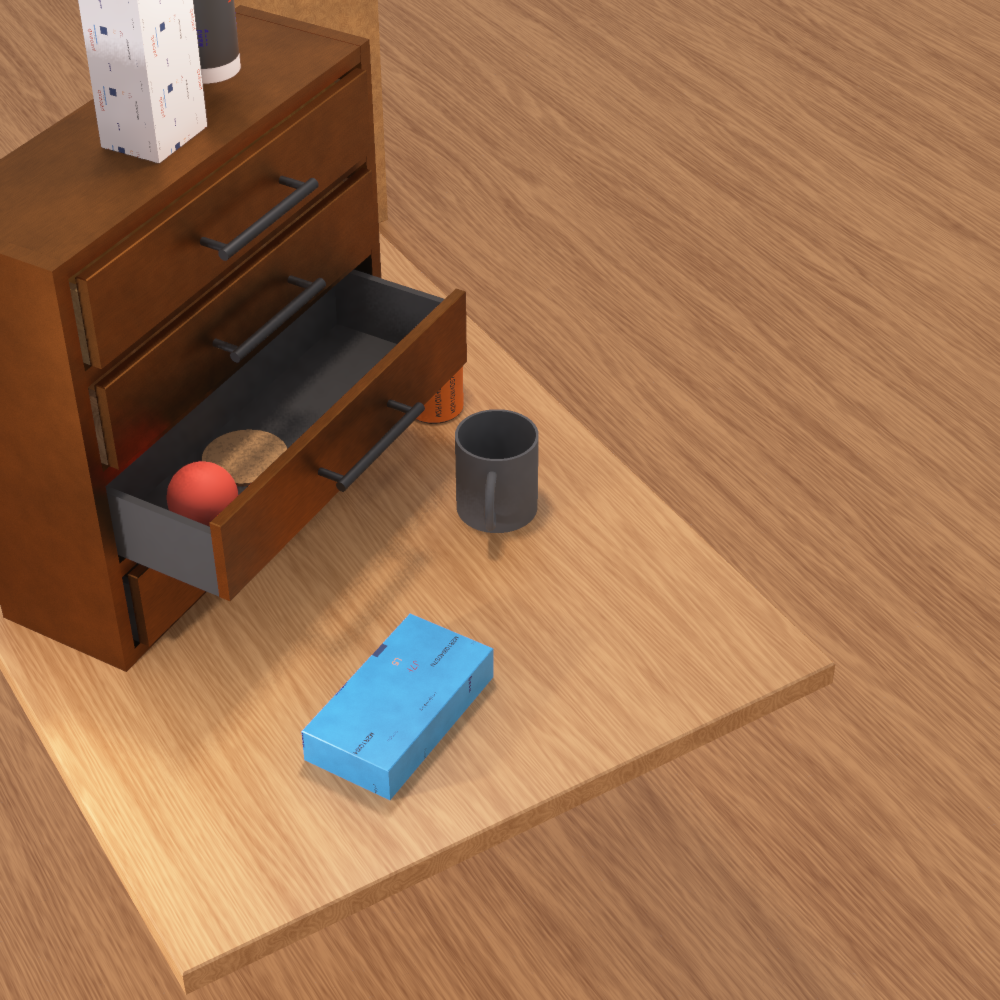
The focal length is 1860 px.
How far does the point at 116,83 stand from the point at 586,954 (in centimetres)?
127.4

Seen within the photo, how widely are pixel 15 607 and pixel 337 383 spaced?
1.306ft

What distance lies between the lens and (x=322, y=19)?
131.85 inches

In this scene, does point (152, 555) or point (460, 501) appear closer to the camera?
point (152, 555)

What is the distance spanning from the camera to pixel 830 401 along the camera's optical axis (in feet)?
10.61

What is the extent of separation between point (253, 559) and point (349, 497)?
0.31 m

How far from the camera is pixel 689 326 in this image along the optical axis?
134.22 inches

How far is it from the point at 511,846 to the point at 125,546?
3.080ft

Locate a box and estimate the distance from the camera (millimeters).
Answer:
(398,706), 1709 millimeters

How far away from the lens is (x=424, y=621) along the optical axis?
1795 mm

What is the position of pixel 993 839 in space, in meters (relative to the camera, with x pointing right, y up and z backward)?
(0.662, -0.455, -2.489)

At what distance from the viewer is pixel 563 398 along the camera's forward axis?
3.24 m

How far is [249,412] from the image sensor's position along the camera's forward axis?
6.237 ft

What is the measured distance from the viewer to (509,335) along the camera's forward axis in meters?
3.39

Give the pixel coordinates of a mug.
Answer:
[496,482]

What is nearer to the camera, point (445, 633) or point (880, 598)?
point (445, 633)

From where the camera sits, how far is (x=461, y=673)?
5.712ft

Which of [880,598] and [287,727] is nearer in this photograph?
[287,727]

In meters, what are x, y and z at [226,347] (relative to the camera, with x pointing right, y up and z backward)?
(-0.253, 0.141, -1.719)
